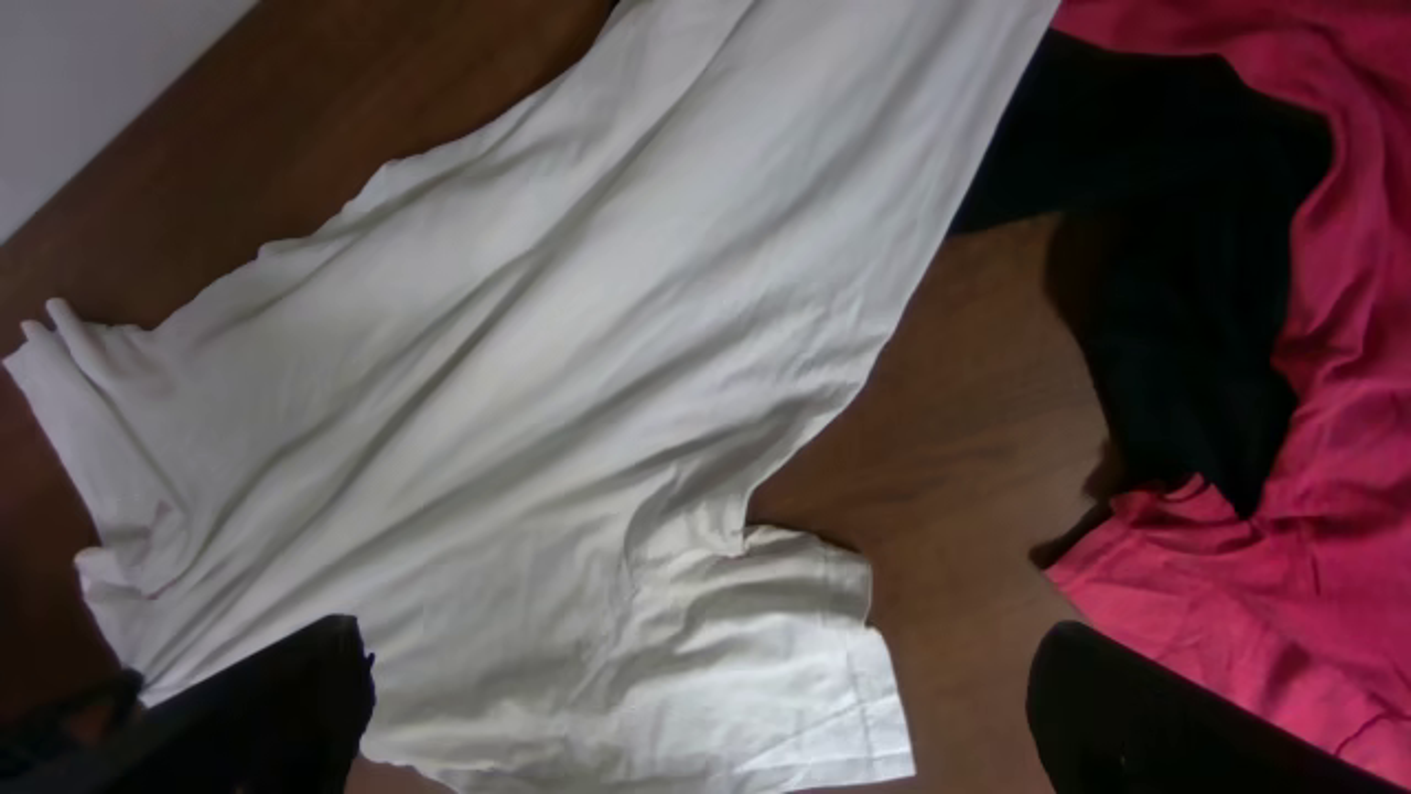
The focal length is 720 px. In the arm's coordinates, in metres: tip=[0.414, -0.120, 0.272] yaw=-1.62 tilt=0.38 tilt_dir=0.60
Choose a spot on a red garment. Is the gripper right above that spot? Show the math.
Red garment: at (1262, 603)
Spot straight below the gripper: (833, 397)
Offset right in the image ~ 0.187 m
Offset up in the image ~ -0.079 m
Image right, in the arm's axes = (cos(yaw), sin(yaw)) = (cos(-1.62), sin(-1.62)) = (-0.049, -0.999)
Image up, in the arm's axes = (-sin(yaw), cos(yaw)) = (0.999, -0.049)
Move = offset right * image right + offset up * image up = 0.187 * (-0.049, -0.999) + (-0.079) * (0.999, -0.049) = (-0.088, -0.183) m
New position = tip + move = (0.414, -0.120) + (-0.088, -0.183) = (0.326, -0.303) m
Distance to move = sqrt((-0.088)**2 + (-0.183)**2) = 0.203 m
Lined up (within 0.02 m)? 0.203 >= 0.02, so no
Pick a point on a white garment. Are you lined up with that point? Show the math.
White garment: at (444, 431)
Spot straight below the gripper: (833, 397)
Offset right in the image ~ -0.224 m
Offset up in the image ~ -0.028 m
Image right, in the arm's axes = (cos(yaw), sin(yaw)) = (cos(-1.62), sin(-1.62)) = (-0.049, -0.999)
Image up, in the arm's axes = (-sin(yaw), cos(yaw)) = (0.999, -0.049)
Move = offset right * image right + offset up * image up = -0.224 * (-0.049, -0.999) + (-0.028) * (0.999, -0.049) = (-0.017, 0.225) m
New position = tip + move = (0.414, -0.120) + (-0.017, 0.225) = (0.397, 0.105) m
Distance to move = sqrt((-0.017)**2 + 0.225**2) = 0.226 m
Lined up (within 0.02 m)? 0.226 >= 0.02, so no
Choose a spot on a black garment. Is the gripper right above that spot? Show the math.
Black garment: at (1138, 135)
Spot straight below the gripper: (833, 397)
Offset right in the image ~ 0.124 m
Offset up in the image ~ 0.119 m
Image right, in the arm's axes = (cos(yaw), sin(yaw)) = (cos(-1.62), sin(-1.62)) = (-0.049, -0.999)
Image up, in the arm's axes = (-sin(yaw), cos(yaw)) = (0.999, -0.049)
Move = offset right * image right + offset up * image up = 0.124 * (-0.049, -0.999) + 0.119 * (0.999, -0.049) = (0.113, -0.130) m
New position = tip + move = (0.414, -0.120) + (0.113, -0.130) = (0.527, -0.250) m
Distance to move = sqrt(0.113**2 + (-0.130)**2) = 0.172 m
Lined up (within 0.02 m)? 0.172 >= 0.02, so no
